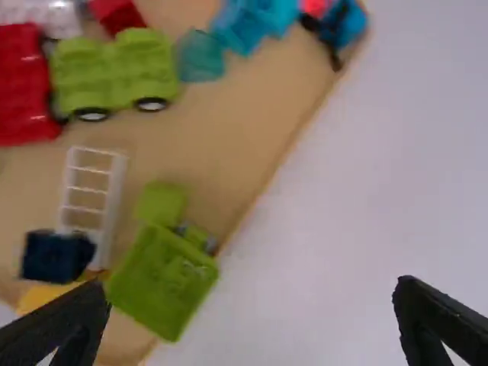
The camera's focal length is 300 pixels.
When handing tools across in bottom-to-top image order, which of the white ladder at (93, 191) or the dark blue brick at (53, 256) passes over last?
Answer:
the white ladder
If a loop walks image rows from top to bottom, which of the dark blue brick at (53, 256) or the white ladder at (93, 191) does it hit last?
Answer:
the dark blue brick
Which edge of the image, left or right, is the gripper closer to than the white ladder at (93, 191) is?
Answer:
right
